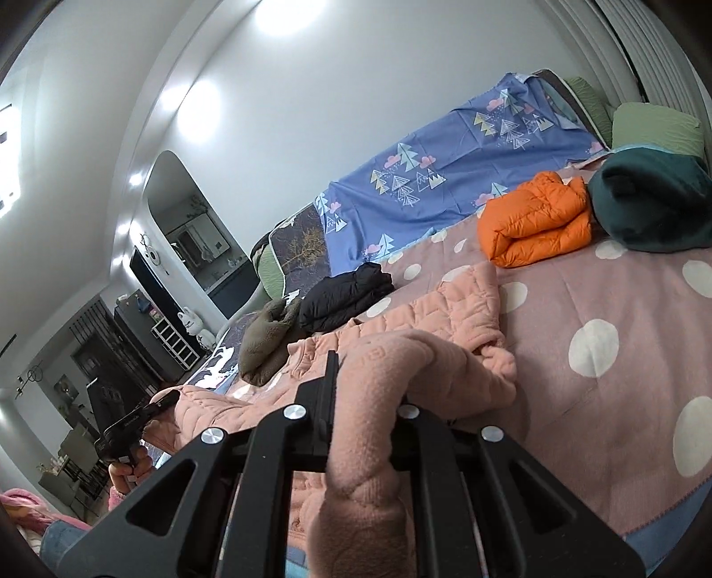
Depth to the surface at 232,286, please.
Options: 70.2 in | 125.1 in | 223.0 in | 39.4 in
125.1 in
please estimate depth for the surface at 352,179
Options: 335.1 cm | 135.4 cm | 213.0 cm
135.4 cm
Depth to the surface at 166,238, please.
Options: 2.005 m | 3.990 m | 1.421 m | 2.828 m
2.828 m
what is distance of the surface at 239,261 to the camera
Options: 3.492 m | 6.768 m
3.492 m
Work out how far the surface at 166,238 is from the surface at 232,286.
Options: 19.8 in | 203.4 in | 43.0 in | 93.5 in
43.0 in
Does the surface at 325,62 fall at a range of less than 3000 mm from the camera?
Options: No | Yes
Yes
